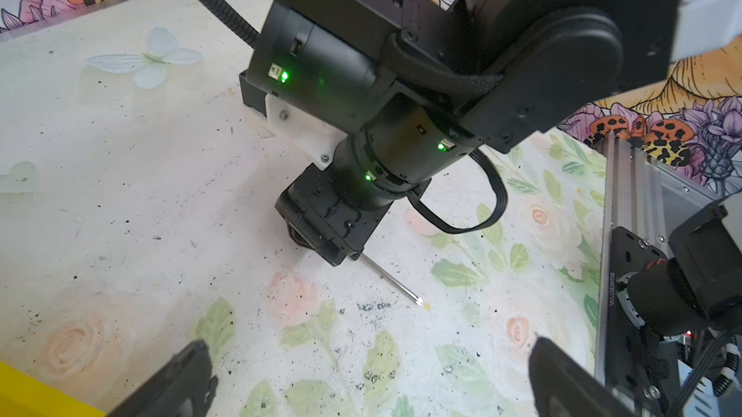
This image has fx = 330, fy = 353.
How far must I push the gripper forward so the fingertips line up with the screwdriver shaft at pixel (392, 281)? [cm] 17.9
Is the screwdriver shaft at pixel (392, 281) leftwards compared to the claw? no
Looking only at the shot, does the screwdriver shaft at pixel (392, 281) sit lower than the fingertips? no
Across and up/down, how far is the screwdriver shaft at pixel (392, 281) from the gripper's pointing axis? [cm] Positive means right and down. (2.2, 14.1)
